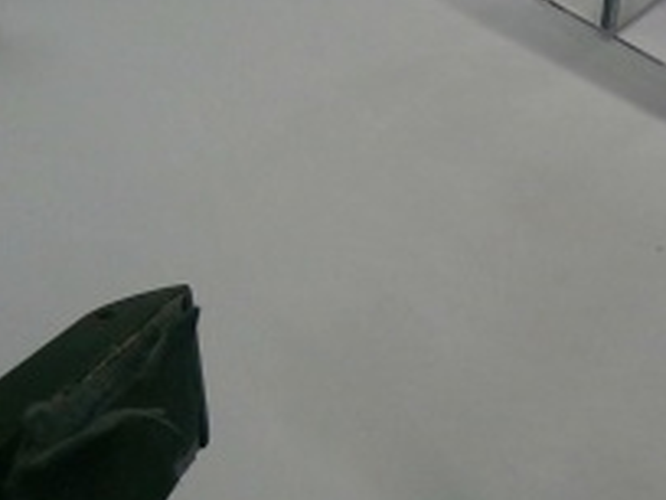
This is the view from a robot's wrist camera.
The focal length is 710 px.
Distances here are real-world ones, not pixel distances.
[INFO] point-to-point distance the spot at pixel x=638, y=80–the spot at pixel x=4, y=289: 226 mm
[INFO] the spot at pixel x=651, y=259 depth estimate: 206 mm
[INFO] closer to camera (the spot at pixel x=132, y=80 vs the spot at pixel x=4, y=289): the spot at pixel x=4, y=289
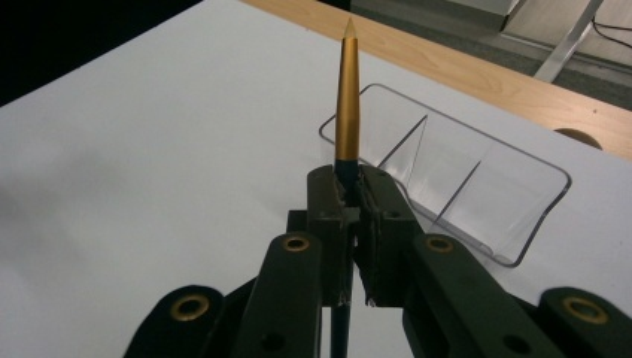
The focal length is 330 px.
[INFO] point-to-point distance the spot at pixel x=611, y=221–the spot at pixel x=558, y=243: 51 mm
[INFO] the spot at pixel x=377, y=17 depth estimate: 1651 mm
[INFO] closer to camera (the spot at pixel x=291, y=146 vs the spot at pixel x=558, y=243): the spot at pixel x=558, y=243
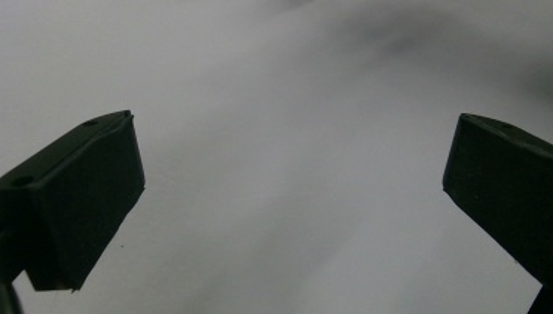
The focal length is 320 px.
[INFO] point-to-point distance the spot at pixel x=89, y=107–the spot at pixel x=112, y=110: 15 mm
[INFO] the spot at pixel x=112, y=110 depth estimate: 204 mm
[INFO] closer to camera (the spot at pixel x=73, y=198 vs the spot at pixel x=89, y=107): the spot at pixel x=73, y=198
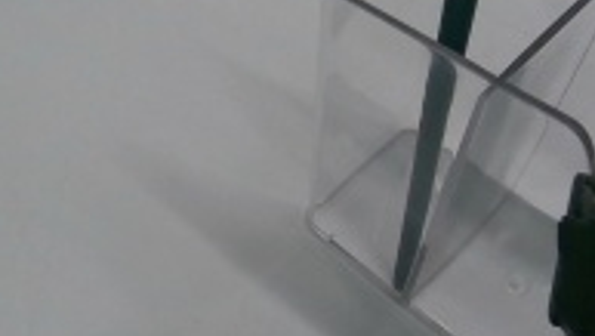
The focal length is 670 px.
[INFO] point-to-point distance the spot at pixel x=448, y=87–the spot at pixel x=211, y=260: 110 mm
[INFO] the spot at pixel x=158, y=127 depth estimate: 249 mm
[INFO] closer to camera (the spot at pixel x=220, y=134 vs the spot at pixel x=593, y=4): the spot at pixel x=593, y=4
